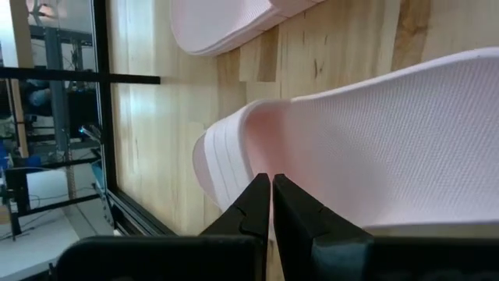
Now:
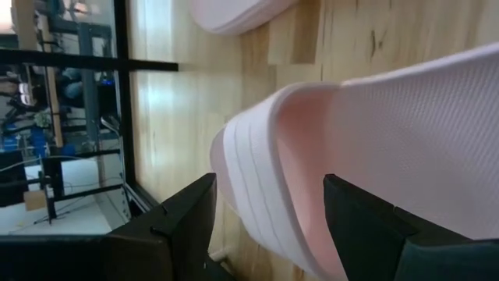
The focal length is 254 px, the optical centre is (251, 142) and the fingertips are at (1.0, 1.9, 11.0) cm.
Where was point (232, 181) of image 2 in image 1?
[212, 179]
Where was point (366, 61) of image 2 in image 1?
[311, 82]
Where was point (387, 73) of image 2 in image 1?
[324, 92]
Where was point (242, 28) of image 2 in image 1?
[218, 52]
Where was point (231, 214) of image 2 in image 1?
[211, 206]
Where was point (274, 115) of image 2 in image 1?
[242, 125]
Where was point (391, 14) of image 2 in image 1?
[327, 48]
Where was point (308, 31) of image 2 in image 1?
[270, 57]
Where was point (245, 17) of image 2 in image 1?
[220, 45]
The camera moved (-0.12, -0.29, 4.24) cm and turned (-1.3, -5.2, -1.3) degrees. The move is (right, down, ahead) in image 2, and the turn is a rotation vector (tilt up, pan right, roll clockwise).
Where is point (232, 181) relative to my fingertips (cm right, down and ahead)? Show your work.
In image 1: (212, 179)
Lens distortion: small
Without the rotation = (212, 179) rotated by (1.3, 5.2, 1.3) degrees = (235, 172)
Disparity in y = 172 - 181 = -9 px, too small to triangulate
Depth: about 14.7 cm
Right of the camera = (x - centre x) * depth / focal length = (232 - 251) * 14.7 / 254 = -1.1 cm
Down from the camera = (y - centre y) * depth / focal length = (181 - 142) * 14.7 / 254 = 2.3 cm
Offset = (right, down, depth) - fingertips = (-1.1, 2.3, 14.7) - (1.0, 1.9, 11.0) = (-2.1, 0.4, 3.7) cm
Between the fingers? no
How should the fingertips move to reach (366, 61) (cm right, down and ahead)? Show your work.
In image 1: (311, 82)
Lens distortion: small
Without the rotation = (311, 82) rotated by (1.3, 5.2, 1.3) degrees = (338, 76)
Disparity in x = 338 - 366 = -28 px
Pixels from centre = 338 - 251 = 87 px
Depth = (focal length * move right - pixels from centre * move ahead) / disparity = (254 * (-0.12) - 87 * 4.24) / (-28) = (-30.48 - 368.88) / (-28) = -399.36 / (-28) = 14.3 cm
Right of the camera = (x - centre x) * depth / focal length = (366 - 251) * 14.3 / 254 = 6.5 cm
Down from the camera = (y - centre y) * depth / focal length = (61 - 142) * 14.3 / 254 = -4.6 cm
Offset = (right, down, depth) - fingertips = (6.5, -4.6, 14.3) - (1.0, 1.9, 11.0) = (5.5, -6.5, 3.3) cm
Between the fingers? no
